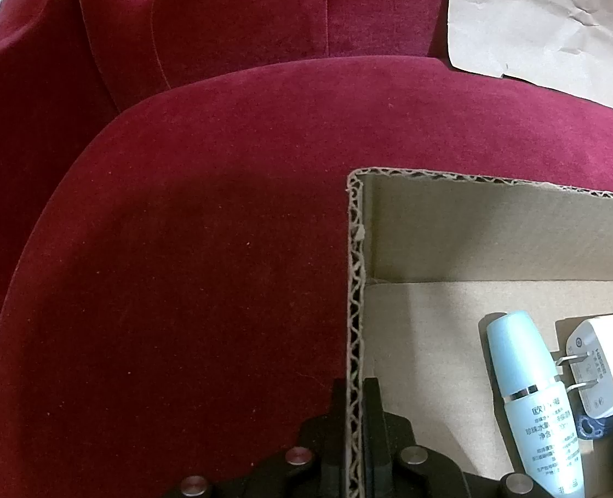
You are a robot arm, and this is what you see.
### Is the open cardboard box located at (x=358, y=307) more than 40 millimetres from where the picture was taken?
Yep.

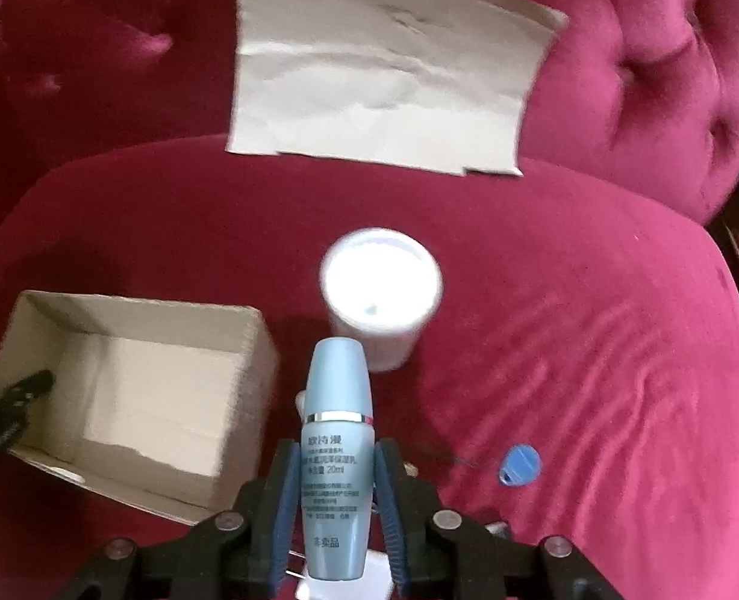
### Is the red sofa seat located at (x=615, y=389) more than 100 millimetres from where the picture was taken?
Yep.

